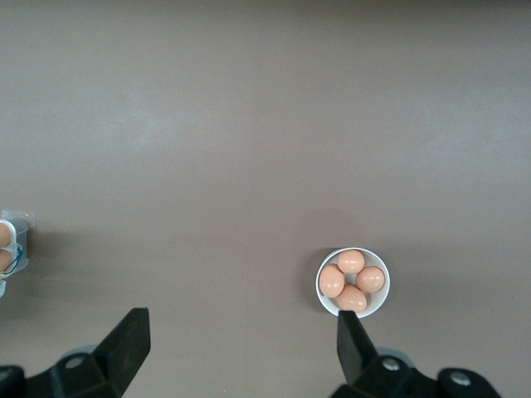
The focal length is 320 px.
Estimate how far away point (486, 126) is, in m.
0.535
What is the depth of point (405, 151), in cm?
54.1
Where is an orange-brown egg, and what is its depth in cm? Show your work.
Position in the image: (351, 300)
Opposite edges: (342, 293), (364, 309)
Span in the image = √((364 - 342)² + (309 - 293)²) = 27 px
Real span ≈ 4.2 cm
Depth = focal length × real span / span in the image = 320 × 4.2 / 27 = 49.8 cm
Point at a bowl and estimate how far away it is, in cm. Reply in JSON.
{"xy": [375, 298], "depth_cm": 52.2}
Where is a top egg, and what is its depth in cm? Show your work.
Position in the image: (351, 261)
Opposite edges: (338, 261), (364, 261)
Span in the image = 364 - 338 = 26 px
Real span ≈ 4.3 cm
Depth = focal length × real span / span in the image = 320 × 4.3 / 26 = 52.9 cm
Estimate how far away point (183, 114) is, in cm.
54.1
